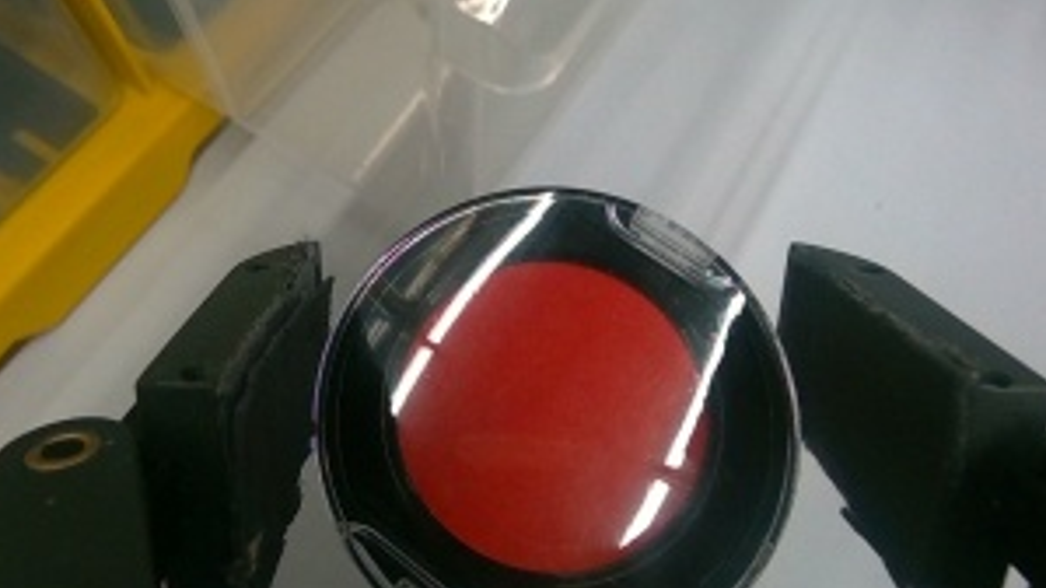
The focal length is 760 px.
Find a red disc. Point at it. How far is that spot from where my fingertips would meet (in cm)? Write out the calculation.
Where the fingertips would meet: at (551, 299), depth ≈ 11.4 cm
Red disc: at (543, 390), depth ≈ 8.3 cm
Ahead = object depth - fingertip depth = 8.3 - 11.4 = -3.1 cm
Right of the fingertips ≈ -0.3 cm
Down from the fingertips ≈ 0.8 cm
Distance = sqrt(ahead^2 + right^2 + down^2) = sqrt((-3.1)^2 + (-0.3)^2 + 0.8^2) = 3.2 cm
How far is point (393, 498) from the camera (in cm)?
7.8
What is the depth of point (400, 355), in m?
0.084
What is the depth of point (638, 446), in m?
0.080
